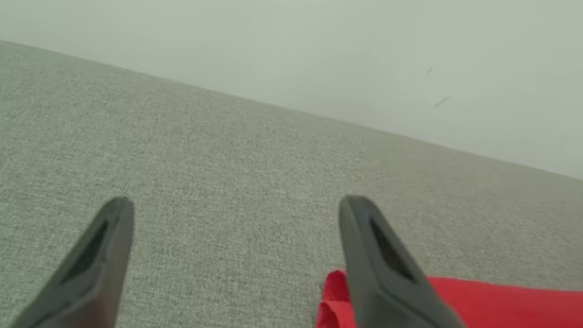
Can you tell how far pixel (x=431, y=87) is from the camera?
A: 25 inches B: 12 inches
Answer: A
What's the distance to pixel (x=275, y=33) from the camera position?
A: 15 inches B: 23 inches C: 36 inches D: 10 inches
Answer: B
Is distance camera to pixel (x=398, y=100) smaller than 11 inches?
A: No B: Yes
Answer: A
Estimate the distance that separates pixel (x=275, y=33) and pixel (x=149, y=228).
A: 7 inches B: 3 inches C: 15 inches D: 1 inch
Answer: C
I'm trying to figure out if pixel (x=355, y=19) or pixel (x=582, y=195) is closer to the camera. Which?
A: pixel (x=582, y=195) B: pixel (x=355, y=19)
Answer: A
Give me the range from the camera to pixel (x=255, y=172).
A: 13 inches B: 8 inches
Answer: A
